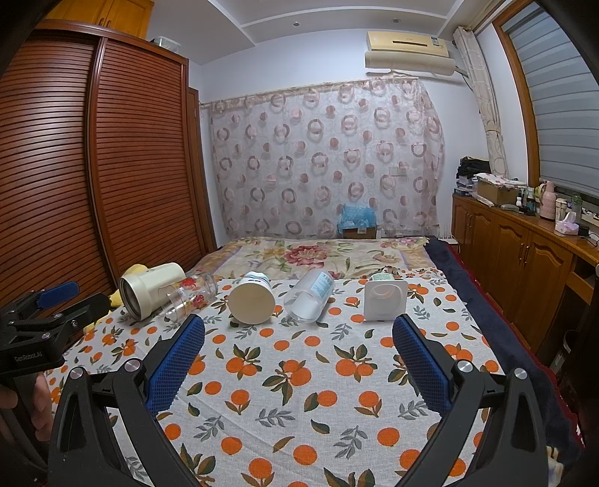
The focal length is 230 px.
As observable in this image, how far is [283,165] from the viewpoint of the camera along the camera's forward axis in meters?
2.112

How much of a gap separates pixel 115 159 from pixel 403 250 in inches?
62.74

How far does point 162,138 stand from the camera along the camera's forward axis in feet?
3.344

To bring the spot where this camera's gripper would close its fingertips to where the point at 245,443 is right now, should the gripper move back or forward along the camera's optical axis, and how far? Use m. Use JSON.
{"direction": "forward", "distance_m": 0.027}

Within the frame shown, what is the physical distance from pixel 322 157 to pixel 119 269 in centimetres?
186.4

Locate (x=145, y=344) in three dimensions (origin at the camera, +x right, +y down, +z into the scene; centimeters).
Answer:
(-24.9, 14.9, 29.2)

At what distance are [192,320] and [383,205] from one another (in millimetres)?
2167

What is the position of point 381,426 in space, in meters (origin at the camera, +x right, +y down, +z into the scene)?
(0.078, 0.163, 0.161)

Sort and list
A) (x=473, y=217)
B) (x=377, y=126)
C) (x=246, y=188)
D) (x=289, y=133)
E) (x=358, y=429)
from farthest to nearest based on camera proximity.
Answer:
(x=246, y=188) > (x=289, y=133) > (x=377, y=126) > (x=473, y=217) > (x=358, y=429)

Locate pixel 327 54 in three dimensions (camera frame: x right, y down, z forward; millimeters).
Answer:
(277, -1935, 1624)

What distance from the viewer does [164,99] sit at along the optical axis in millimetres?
953

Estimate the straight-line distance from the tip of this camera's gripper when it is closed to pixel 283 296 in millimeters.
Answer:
295

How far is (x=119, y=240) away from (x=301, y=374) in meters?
0.993

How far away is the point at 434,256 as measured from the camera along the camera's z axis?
112.4 centimetres

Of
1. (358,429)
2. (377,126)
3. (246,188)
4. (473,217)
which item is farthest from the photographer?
(246,188)

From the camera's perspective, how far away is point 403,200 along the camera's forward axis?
6.413ft

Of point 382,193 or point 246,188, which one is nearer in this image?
point 382,193

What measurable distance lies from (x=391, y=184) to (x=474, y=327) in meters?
1.953

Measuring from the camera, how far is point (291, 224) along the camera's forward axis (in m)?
2.297

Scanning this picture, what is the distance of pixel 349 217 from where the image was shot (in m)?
2.099

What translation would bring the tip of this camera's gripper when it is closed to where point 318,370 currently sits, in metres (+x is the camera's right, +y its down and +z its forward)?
(0.022, 0.101, 0.116)

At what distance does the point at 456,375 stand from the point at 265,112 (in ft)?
7.863

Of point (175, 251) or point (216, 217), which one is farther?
point (216, 217)

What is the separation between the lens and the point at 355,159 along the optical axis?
6.443 feet

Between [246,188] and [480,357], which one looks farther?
[246,188]

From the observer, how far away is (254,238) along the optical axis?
1644mm

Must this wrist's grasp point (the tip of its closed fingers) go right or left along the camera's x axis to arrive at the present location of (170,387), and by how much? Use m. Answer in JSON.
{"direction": "left", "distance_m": 0.051}
